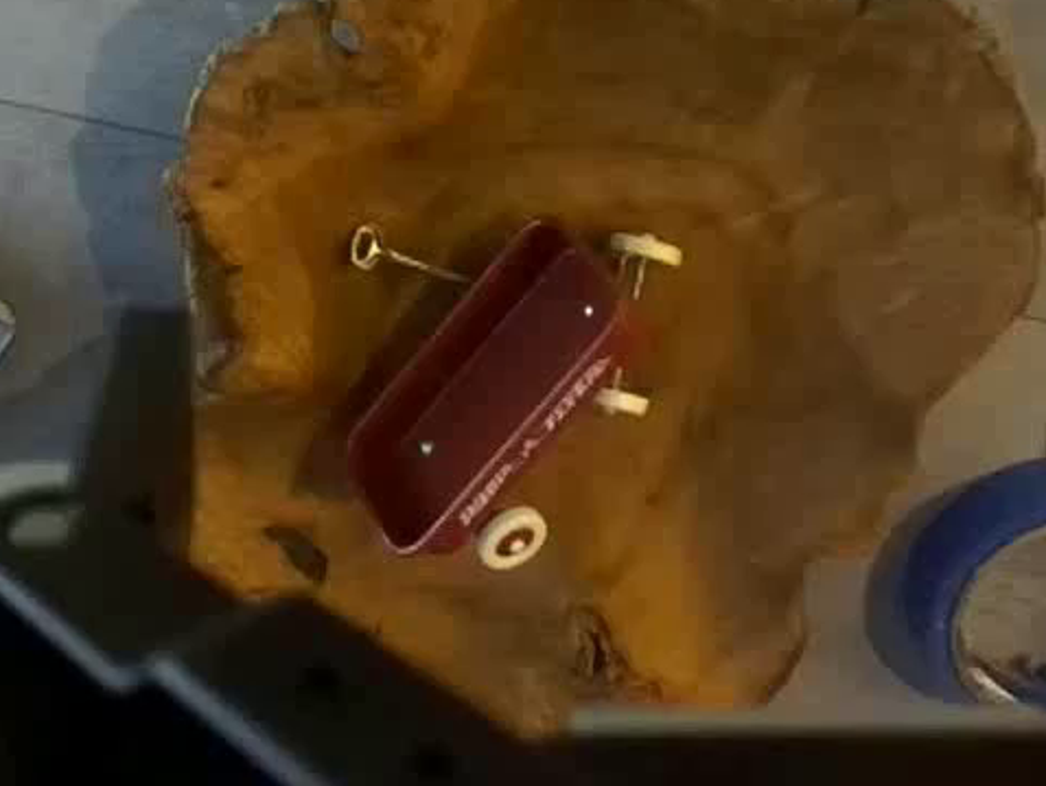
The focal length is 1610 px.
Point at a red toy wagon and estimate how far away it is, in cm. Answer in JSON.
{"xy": [513, 366], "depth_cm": 45.4}
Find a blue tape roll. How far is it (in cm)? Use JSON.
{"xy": [998, 509], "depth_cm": 51.7}
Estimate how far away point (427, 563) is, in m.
0.485
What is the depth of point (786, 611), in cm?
49.6
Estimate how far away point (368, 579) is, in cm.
49.0
